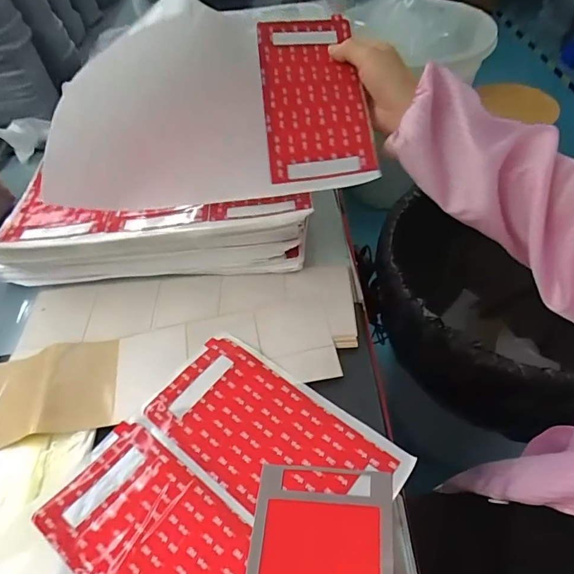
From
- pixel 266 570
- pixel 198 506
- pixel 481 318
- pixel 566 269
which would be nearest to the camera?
pixel 266 570

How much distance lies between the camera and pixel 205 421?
357 mm

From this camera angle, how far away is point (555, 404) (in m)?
0.59

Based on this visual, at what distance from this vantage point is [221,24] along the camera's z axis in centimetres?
49.5

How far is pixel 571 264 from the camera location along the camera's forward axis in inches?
14.58

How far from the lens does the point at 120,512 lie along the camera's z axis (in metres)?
0.32

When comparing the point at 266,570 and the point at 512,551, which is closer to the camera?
the point at 266,570

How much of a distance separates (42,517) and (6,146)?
57.8cm

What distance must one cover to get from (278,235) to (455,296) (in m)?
0.86

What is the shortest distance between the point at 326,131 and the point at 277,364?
0.755 feet

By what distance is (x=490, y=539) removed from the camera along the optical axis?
44.9 centimetres

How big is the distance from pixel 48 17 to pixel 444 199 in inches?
30.12

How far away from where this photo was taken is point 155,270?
46.3 centimetres

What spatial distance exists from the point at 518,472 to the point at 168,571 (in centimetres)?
30.3

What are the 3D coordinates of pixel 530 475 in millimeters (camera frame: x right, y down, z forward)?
(205, 160, 337)

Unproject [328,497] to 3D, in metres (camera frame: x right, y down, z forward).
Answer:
(0.032, 0.158, 0.304)

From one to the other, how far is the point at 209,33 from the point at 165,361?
0.36m

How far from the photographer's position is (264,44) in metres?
0.47

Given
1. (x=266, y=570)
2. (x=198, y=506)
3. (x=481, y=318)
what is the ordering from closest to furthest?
(x=266, y=570) < (x=198, y=506) < (x=481, y=318)

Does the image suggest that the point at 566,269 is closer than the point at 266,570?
No

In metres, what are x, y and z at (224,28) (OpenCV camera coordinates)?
(-0.067, -0.284, 0.503)

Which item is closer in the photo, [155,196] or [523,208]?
[523,208]

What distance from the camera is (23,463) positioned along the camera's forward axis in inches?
13.56
